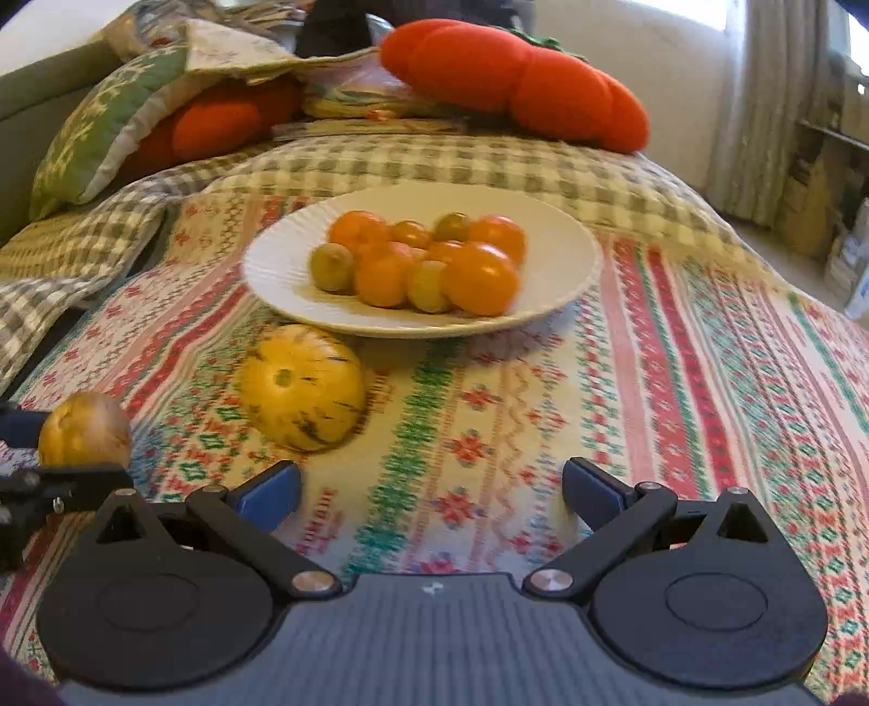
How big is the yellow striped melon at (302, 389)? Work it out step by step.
Physical span ≈ 4.9 cm
Opposite edges: (275, 443), (330, 334)
Span in pixels = √((330 - 275)² + (443 - 334)²) = 122 px
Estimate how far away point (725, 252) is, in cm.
27.6
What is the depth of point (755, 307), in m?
0.252
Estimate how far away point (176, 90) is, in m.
0.354
